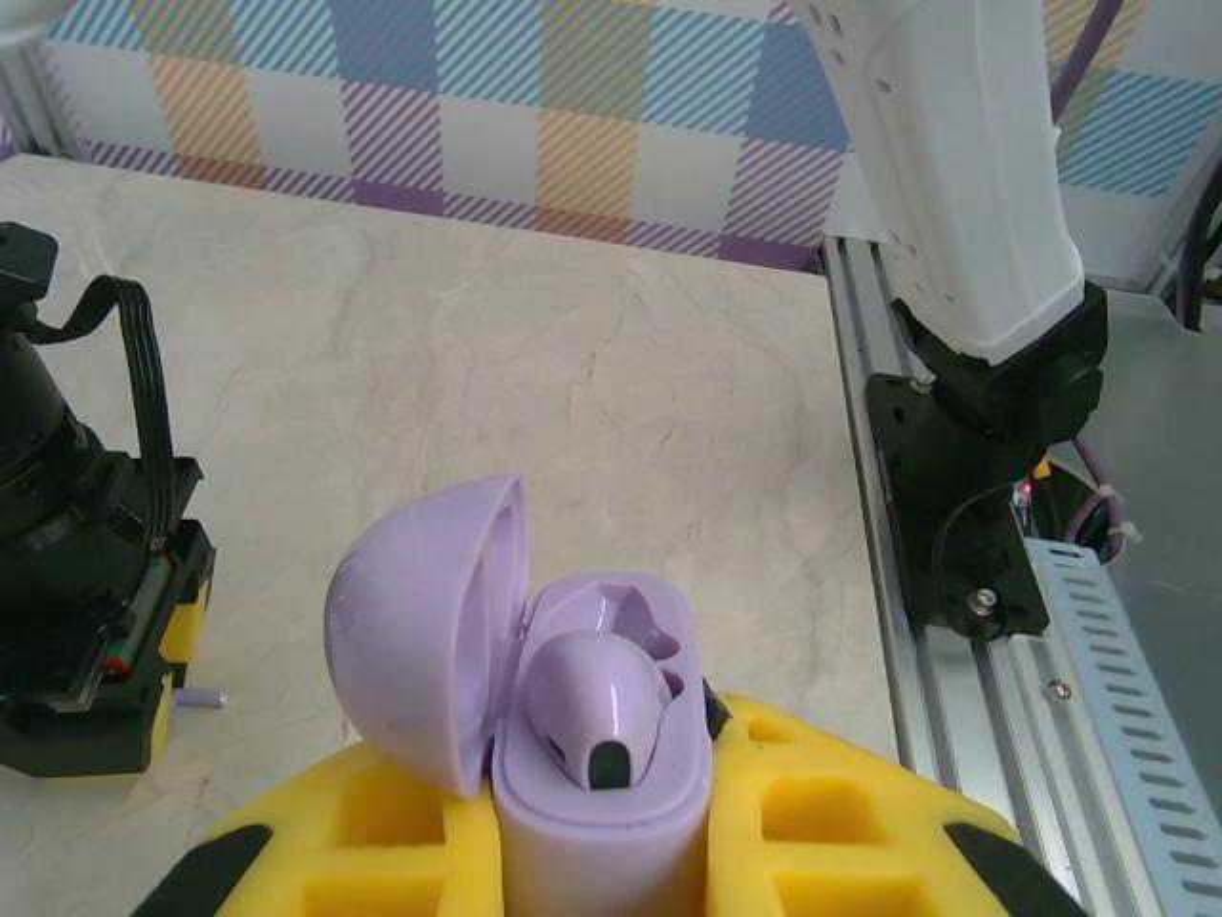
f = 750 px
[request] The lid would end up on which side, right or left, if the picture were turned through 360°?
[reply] Left.
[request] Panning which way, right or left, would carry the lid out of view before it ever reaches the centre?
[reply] Right.
